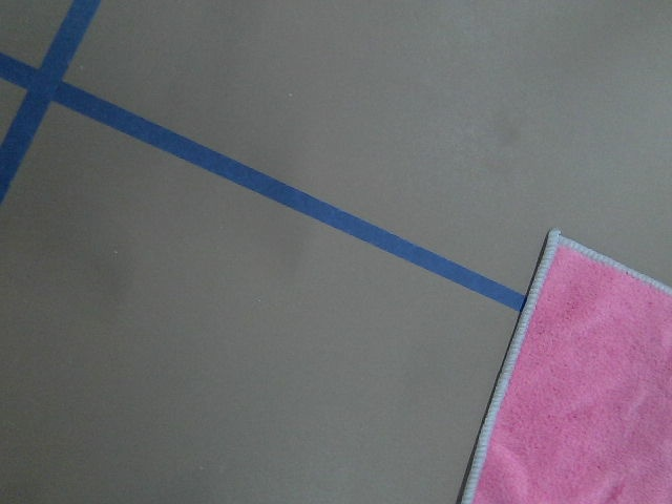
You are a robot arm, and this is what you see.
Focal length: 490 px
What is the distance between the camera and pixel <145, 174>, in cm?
22.6cm
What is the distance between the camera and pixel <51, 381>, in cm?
21.7cm
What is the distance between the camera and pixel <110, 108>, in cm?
22.1cm
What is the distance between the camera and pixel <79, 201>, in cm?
21.9cm
